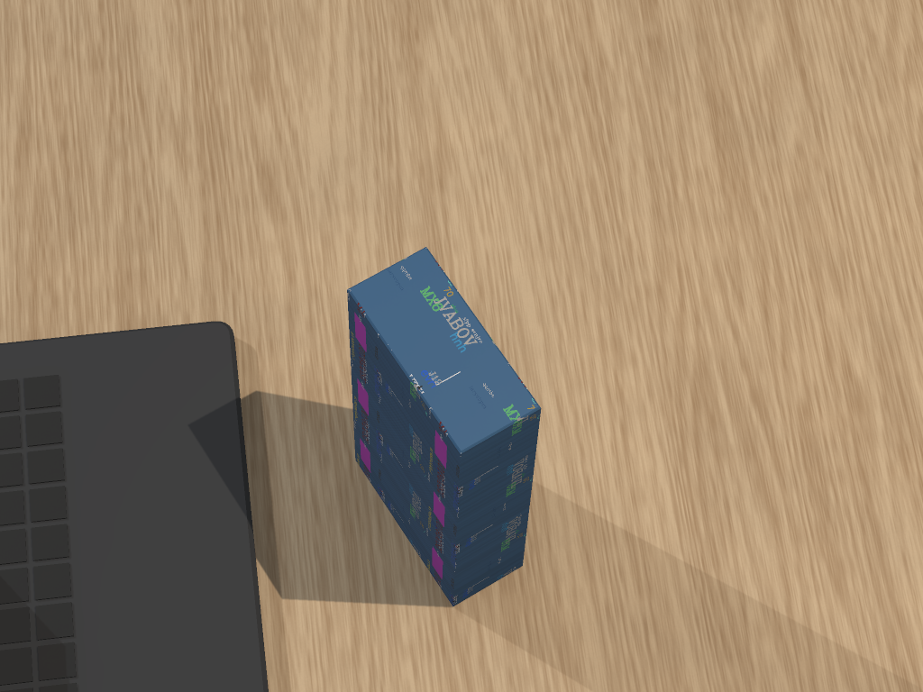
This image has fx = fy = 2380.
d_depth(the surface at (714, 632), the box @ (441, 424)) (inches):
5.7
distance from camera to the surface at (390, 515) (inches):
43.3
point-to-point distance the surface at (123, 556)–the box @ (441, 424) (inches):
8.4
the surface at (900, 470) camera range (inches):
43.9
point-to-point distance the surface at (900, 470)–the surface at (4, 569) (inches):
16.4
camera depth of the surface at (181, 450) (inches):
43.3
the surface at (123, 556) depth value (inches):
42.3
